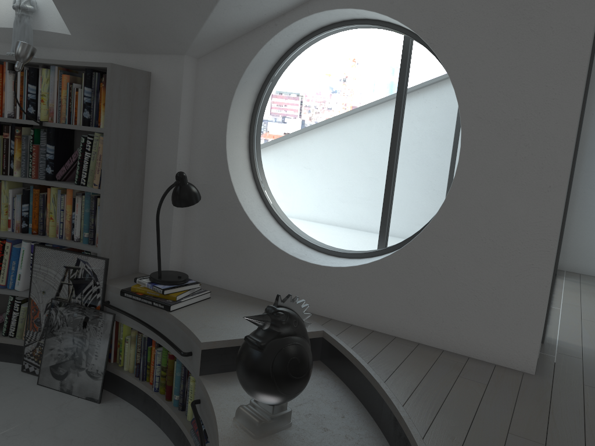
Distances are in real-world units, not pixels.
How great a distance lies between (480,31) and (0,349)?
3605 millimetres

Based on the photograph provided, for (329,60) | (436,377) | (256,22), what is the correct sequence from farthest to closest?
(329,60) > (256,22) > (436,377)

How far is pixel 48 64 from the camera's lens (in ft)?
10.8

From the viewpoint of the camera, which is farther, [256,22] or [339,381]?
[256,22]

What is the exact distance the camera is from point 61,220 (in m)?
3.40

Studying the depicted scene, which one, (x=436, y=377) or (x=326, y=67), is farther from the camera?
(x=326, y=67)

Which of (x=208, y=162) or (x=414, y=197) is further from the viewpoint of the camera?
(x=414, y=197)

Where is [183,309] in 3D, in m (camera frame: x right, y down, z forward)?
(-0.65, 0.58, 2.93)

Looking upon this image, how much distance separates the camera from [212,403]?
2284mm

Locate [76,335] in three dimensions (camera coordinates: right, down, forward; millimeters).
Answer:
(-1380, 804, 3224)

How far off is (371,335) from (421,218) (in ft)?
123

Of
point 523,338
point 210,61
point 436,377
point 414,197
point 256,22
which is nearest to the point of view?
point 436,377

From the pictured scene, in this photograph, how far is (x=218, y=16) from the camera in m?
2.86

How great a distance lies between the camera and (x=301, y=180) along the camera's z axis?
77.7 ft

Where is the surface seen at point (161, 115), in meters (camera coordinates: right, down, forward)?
(-0.90, -0.61, 3.38)

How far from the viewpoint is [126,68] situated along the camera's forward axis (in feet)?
10.5

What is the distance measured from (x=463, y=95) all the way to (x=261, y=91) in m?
1.40

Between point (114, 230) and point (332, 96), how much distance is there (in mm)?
31913

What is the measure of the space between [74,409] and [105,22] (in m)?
2.37

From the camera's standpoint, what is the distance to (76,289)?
3.28m

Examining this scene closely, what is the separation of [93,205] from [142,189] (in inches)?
13.2

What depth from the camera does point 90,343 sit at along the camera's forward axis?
10.5 feet

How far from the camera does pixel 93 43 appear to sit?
11.4 feet
